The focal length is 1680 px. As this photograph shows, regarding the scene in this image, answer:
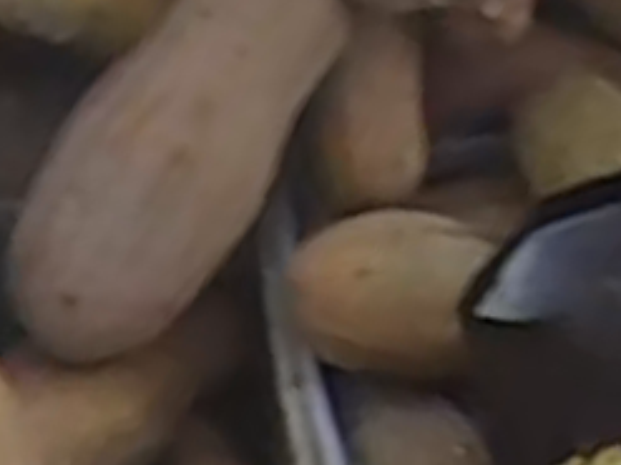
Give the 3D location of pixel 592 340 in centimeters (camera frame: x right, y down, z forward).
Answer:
(18.9, 7.3, 112.1)

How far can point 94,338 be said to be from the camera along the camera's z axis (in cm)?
138.6

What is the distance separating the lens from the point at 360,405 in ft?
4.55

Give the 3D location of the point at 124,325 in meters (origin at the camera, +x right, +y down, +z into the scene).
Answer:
(-0.152, 0.076, 1.380)

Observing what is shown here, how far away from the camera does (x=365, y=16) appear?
1335 mm

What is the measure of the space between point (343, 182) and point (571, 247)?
27.5 cm

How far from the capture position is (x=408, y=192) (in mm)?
1424

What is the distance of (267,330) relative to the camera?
56.03 inches

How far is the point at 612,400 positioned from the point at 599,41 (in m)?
0.33

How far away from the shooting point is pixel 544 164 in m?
1.36

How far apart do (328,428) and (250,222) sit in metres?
0.18

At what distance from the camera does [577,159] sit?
1358mm

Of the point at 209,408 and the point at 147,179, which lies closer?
the point at 147,179

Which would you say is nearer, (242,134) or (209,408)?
(242,134)

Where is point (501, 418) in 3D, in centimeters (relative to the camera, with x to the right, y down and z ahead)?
(14.7, 14.3, 128.9)

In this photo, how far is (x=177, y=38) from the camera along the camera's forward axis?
1294 millimetres

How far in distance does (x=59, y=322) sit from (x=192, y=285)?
0.11 meters

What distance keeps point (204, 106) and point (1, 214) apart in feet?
0.87

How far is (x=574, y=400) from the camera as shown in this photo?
4.029 feet

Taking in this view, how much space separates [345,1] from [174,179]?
19.5cm
